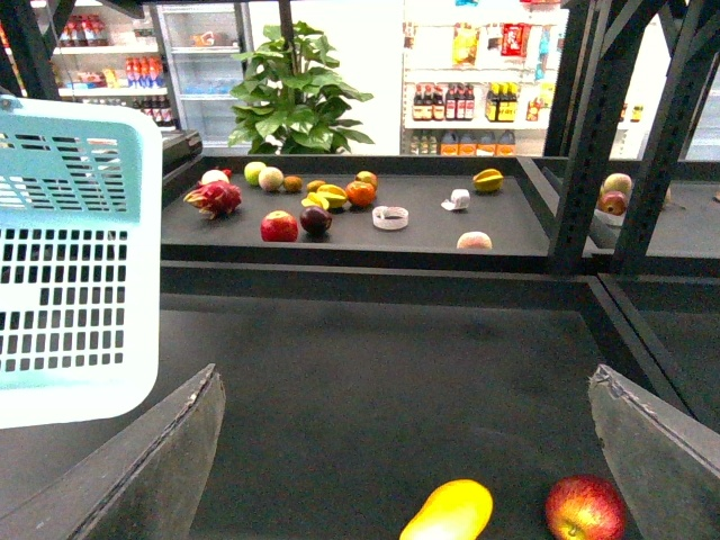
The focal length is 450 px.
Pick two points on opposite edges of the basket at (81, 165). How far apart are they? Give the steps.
True span ≈ 27.1 cm
Edges: (80, 105), (80, 420)
Span in pixels = 420 - 105 = 315 px
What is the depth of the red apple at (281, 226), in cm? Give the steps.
True span ≈ 8.8 cm
Edges: (261, 226), (297, 226)
Span in pixels = 297 - 261 = 36 px
Distance from the camera = focal length × true span / span in pixels = 450 × 8.8 / 36 = 110.0 cm
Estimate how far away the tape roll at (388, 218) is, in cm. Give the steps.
True span ≈ 9.4 cm
Edges: (372, 218), (407, 218)
Span in pixels = 407 - 372 = 35 px
Distance from the camera = focal length × true span / span in pixels = 450 × 9.4 / 35 = 120.9 cm
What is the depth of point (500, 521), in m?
0.520
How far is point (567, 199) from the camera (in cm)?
81.4
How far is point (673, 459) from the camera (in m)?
0.076
